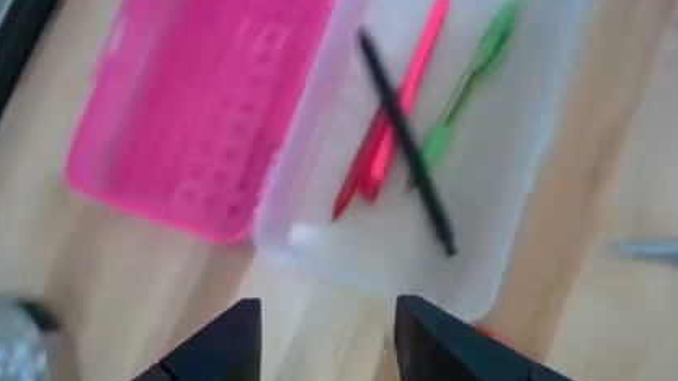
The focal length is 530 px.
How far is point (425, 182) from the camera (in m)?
0.301
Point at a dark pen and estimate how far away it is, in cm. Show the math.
Location: (407, 144)
Endpoints: (359, 29), (453, 254)
Apparent size = √((453 − 359)² + (254 − 29)²) = 244 px
Real size ≈ 15.2 cm
Distance = focal length × real size / apparent size = 530 × 15.2 / 244 = 33.0 cm
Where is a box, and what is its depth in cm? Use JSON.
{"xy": [378, 242], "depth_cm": 31.1}
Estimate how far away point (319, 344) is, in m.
0.312
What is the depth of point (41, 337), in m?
0.325
